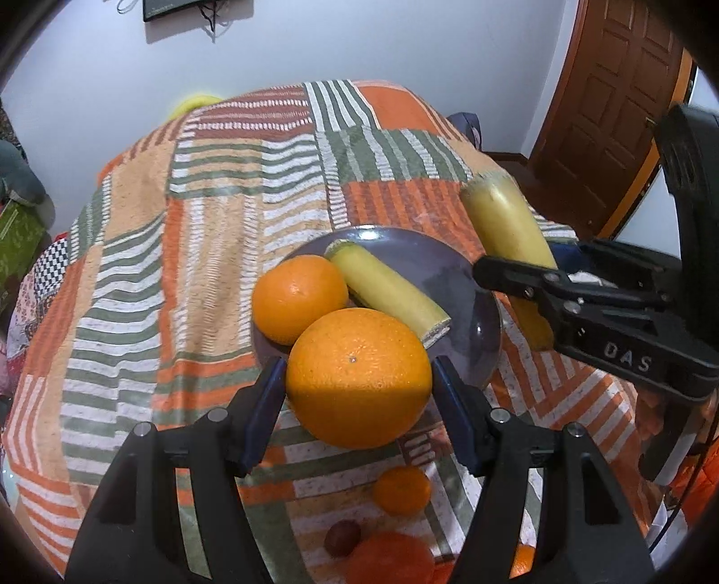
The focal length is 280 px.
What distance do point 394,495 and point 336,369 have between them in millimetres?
95

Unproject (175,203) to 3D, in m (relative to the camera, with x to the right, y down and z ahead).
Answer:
(-0.207, -0.096, 0.247)

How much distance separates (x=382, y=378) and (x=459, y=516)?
0.13m

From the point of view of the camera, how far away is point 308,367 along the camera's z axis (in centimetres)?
10.1

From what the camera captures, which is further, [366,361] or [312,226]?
[312,226]

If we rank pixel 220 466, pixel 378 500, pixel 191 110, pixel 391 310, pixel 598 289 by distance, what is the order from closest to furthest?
pixel 220 466, pixel 598 289, pixel 378 500, pixel 391 310, pixel 191 110

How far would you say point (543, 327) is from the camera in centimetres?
12.4

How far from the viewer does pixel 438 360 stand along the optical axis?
10.9 cm

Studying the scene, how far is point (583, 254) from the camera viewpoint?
123 millimetres

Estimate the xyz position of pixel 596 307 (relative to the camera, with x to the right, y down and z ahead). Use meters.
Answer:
(0.086, 0.007, 0.074)

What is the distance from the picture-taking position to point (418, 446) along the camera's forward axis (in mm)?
161

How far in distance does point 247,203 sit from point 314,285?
18.4 cm

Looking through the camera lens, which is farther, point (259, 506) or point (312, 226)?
point (312, 226)

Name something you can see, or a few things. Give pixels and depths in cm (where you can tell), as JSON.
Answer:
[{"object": "dark plum", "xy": [343, 538]}, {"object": "dark plate", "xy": [454, 288], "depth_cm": 22.3}, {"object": "tomato", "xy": [390, 559]}]

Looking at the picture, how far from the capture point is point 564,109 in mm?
1161

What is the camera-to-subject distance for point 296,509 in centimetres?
12.8

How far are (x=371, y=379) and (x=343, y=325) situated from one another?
0.084 feet

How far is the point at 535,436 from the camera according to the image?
63 mm
